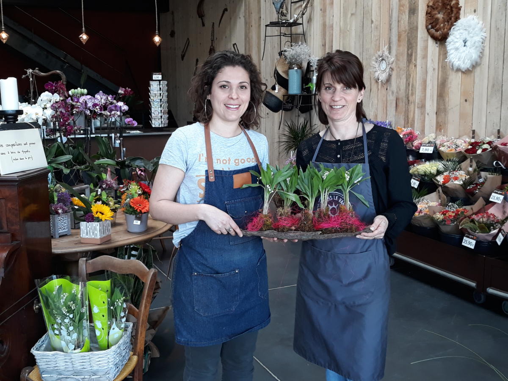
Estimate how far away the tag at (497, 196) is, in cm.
348.0
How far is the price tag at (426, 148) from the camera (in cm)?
433.0
